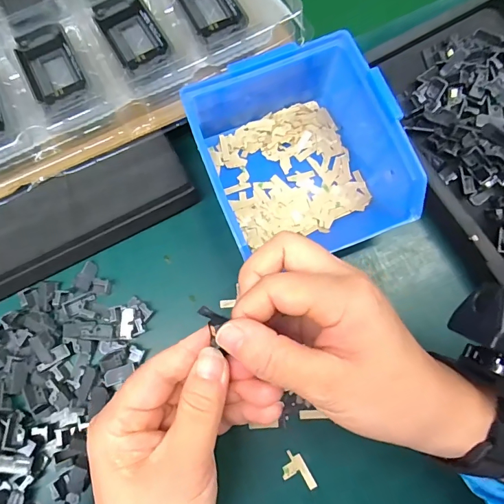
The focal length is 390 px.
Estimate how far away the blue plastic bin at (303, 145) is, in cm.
27.5
